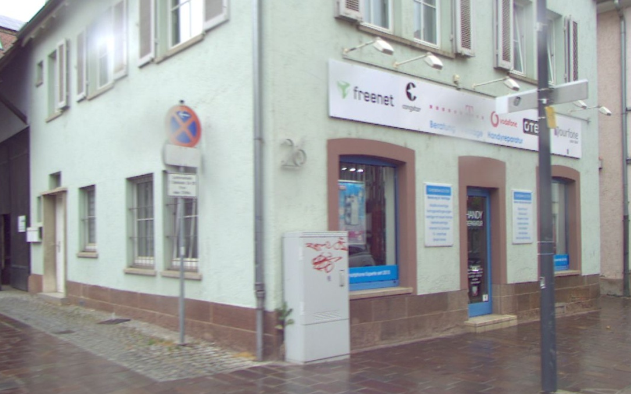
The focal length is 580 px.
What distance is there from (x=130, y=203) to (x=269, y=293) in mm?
3971

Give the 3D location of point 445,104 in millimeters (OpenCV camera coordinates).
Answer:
(1909, -1319, 9088)

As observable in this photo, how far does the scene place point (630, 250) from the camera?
1566 centimetres

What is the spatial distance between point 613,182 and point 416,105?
9.69 metres

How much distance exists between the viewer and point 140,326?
27.5 feet

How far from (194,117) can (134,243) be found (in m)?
2.85

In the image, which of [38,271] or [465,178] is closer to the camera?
[465,178]

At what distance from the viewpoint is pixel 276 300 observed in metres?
6.63

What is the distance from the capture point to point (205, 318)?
7645mm

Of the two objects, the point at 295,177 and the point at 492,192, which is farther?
the point at 492,192

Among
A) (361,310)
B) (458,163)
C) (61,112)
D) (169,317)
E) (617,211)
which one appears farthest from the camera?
(617,211)

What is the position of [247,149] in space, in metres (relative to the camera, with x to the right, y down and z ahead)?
(-0.84, -0.56, 7.10)

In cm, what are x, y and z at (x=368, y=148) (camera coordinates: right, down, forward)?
(68, -61, 784)

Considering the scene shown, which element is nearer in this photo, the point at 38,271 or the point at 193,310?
the point at 193,310

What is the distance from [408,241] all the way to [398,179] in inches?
33.8

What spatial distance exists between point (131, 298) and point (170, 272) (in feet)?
4.85

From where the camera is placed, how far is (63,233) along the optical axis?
1151 centimetres

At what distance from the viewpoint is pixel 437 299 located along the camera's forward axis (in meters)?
8.75

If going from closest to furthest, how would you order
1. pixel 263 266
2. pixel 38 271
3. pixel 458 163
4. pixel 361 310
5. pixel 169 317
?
pixel 263 266 < pixel 361 310 < pixel 169 317 < pixel 458 163 < pixel 38 271

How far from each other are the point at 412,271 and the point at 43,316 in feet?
21.0

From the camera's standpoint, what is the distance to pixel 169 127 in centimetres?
737

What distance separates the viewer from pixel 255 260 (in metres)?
6.83

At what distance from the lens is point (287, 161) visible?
6861 mm
